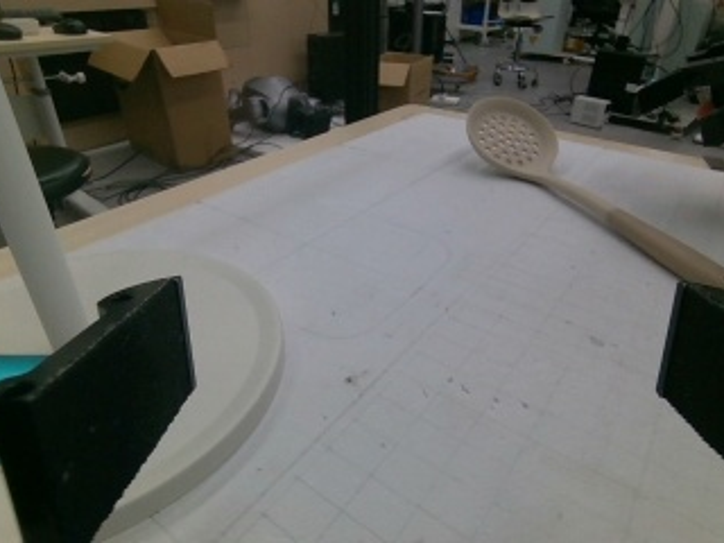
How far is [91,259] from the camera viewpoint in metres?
0.334

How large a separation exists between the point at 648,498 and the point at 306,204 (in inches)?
13.56

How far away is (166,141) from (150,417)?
2.456 m

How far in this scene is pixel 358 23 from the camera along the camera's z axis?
4.438 ft

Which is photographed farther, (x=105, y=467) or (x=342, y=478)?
(x=342, y=478)

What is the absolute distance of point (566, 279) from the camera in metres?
0.355

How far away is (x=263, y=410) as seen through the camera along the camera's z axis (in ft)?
0.781

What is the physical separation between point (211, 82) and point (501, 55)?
2.898 metres

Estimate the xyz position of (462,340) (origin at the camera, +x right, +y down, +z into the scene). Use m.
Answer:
(0.061, 0.041, 0.293)

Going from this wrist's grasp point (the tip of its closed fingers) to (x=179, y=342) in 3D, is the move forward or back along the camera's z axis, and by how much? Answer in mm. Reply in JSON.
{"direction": "back", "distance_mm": 23}

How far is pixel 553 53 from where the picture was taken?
4069 millimetres

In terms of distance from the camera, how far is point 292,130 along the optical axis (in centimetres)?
280.5

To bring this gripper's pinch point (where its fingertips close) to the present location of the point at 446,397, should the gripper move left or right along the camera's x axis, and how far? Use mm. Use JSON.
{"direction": "right", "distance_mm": 31}

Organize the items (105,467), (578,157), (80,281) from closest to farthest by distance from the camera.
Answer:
(105,467) < (80,281) < (578,157)

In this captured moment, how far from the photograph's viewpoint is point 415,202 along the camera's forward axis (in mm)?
471

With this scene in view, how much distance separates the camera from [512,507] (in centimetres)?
19.9

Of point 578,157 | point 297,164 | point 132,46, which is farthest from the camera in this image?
point 132,46

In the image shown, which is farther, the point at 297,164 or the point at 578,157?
the point at 578,157

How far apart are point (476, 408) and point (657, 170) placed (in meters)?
0.479

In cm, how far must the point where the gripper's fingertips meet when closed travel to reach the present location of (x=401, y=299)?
21.5

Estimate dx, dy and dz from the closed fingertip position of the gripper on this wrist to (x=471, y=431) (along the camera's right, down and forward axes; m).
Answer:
(0.040, 0.069, 0.120)

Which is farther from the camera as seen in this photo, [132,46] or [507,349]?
[132,46]

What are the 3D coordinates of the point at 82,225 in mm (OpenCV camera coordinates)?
(-230, -38, 409)

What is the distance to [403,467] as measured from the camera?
0.707 ft

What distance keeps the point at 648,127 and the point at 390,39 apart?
1.870 metres

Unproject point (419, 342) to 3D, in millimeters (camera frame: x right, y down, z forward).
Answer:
(34, 42, 289)

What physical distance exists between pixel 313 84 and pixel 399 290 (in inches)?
121.80
